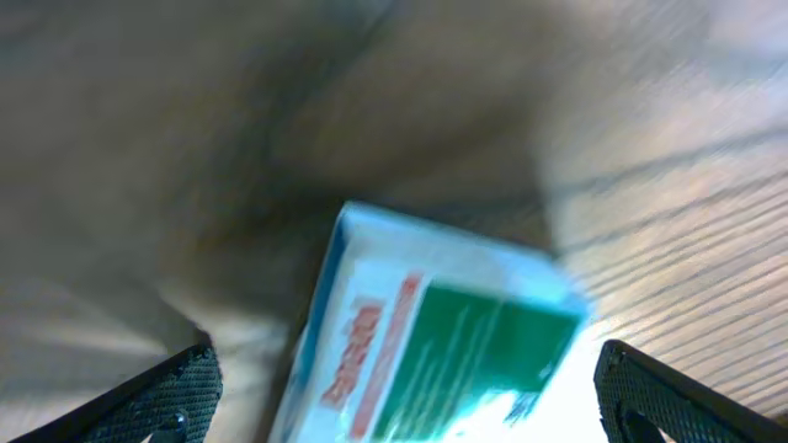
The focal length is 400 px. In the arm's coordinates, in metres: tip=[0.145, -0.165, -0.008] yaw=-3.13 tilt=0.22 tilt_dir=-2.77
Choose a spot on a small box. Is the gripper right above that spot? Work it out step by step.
Small box: at (430, 345)
Where the gripper would land: (393, 363)
Offset right in the image ≈ 0.003 m
Offset up in the image ≈ 0.020 m
Image right, in the arm's axes = (cos(yaw), sin(yaw)) = (cos(-3.13), sin(-3.13)) = (-1.000, -0.012)
Image up, in the arm's axes = (-sin(yaw), cos(yaw)) = (0.012, -1.000)
Move = offset right * image right + offset up * image up = 0.003 * (-1.000, -0.012) + 0.020 * (0.012, -1.000) = (-0.003, -0.020) m
Target = tip + move = (0.145, -0.165) + (-0.003, -0.020) = (0.142, -0.185) m
Distance to move = sqrt((-0.003)^2 + (-0.020)^2) = 0.02022 m
Lined up (within 0.02 m)? 0.02022 >= 0.02, so no
